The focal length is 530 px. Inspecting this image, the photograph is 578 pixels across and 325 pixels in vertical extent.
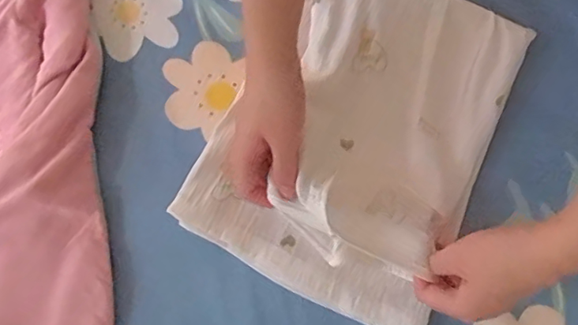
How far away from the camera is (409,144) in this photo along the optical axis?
0.430m

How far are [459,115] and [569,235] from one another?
0.522 feet

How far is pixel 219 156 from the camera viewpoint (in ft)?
1.477

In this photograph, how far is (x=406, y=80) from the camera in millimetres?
443

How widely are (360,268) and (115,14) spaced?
1.074 ft

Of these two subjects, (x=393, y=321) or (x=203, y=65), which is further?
(x=203, y=65)

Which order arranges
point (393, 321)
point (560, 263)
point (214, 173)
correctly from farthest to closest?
point (214, 173)
point (393, 321)
point (560, 263)

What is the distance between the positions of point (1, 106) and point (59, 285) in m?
0.165

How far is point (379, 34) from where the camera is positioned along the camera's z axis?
1.469 feet

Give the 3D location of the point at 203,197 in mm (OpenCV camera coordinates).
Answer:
(-70, 29, 447)

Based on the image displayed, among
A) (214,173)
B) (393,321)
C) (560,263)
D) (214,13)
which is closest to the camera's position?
(560,263)

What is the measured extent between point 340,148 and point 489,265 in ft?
0.505

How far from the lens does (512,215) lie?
16.92 inches

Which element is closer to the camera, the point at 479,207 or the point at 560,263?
the point at 560,263

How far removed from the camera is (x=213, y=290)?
447mm

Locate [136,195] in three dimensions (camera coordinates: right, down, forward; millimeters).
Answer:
(-129, 28, 464)

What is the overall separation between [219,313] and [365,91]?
0.221 metres

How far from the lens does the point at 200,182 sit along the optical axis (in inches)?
17.69

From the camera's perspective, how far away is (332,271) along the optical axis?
42.8 cm

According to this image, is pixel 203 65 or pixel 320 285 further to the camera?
pixel 203 65

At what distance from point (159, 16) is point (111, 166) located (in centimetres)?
14.8

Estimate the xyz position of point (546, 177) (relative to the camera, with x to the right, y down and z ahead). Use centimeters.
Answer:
(21.7, 1.3, 42.8)

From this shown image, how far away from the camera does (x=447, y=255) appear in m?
0.355
